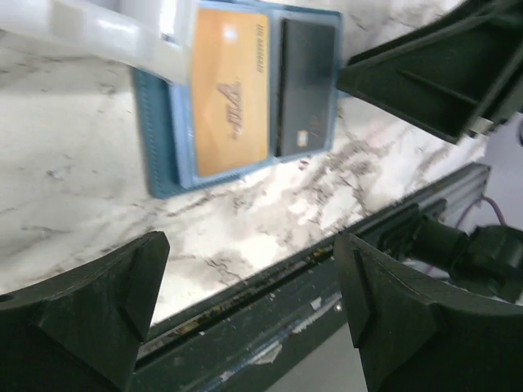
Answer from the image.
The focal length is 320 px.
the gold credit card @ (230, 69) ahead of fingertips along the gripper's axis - 3.4 inches
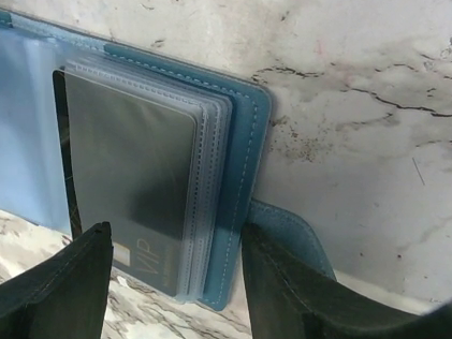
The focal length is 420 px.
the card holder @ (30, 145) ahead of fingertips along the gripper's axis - 1.7 inches
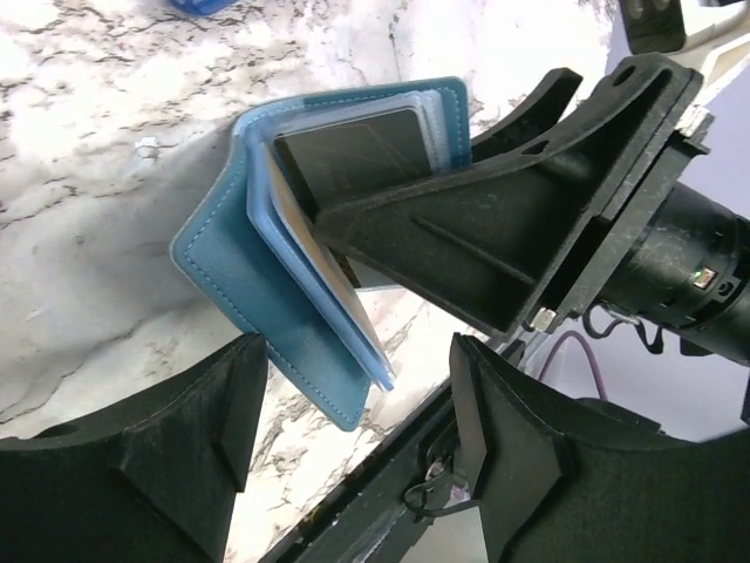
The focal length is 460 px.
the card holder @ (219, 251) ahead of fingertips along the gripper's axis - 0.5 inches
